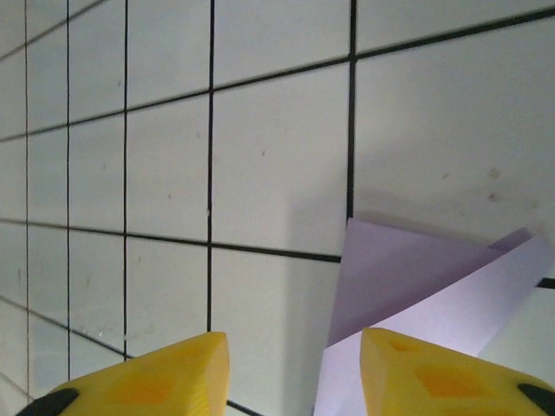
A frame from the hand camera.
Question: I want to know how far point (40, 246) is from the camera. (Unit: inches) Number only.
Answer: 15.7

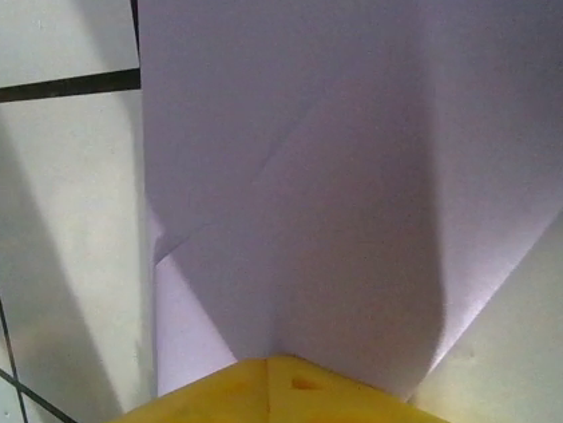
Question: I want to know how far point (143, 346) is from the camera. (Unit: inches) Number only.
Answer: 4.8

